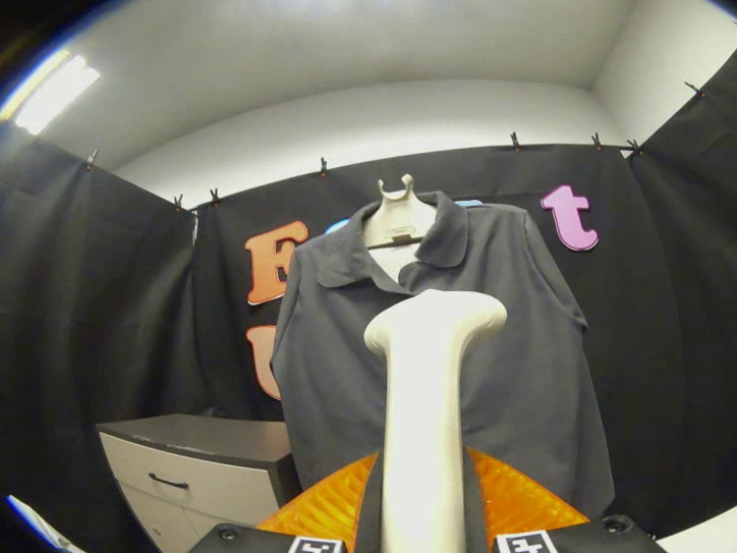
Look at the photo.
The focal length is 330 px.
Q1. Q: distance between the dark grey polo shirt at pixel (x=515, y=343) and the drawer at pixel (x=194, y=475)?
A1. 22.6 inches

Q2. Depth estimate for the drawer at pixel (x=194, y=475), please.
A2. 16.5 inches

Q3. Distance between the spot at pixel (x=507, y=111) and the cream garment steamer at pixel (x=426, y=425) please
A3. 93.3 inches

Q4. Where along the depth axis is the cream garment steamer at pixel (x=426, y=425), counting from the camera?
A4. 4.3 inches

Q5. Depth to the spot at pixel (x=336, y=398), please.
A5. 16.2 inches

